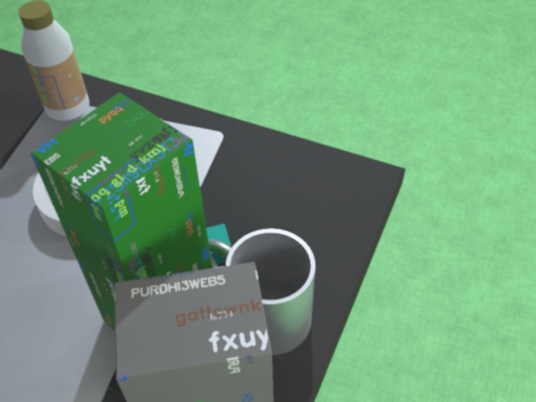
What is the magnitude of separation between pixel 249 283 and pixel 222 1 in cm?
171.8

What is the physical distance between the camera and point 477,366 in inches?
48.09

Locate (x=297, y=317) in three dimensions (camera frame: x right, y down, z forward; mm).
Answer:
(23, 89, 498)

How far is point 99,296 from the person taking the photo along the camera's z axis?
0.504 meters

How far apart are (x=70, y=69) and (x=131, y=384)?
40.8 centimetres

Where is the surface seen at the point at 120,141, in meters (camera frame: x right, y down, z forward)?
(-0.089, -0.036, 0.396)

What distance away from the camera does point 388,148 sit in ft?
5.170

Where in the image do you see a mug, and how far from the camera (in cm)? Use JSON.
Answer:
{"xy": [278, 281], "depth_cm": 56.4}

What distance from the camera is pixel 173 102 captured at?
0.725 metres

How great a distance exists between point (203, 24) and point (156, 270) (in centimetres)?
156.4

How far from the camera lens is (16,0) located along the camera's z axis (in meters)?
1.992

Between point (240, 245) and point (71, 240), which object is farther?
point (240, 245)

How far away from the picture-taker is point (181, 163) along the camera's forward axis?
400 millimetres

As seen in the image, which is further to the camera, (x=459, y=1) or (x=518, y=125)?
(x=459, y=1)

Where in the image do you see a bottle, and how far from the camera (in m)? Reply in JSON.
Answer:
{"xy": [52, 63], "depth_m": 0.648}

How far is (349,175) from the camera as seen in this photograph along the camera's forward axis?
2.142ft

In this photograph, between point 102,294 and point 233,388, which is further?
point 102,294

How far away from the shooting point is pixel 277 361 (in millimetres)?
529

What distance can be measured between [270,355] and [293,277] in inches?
7.49
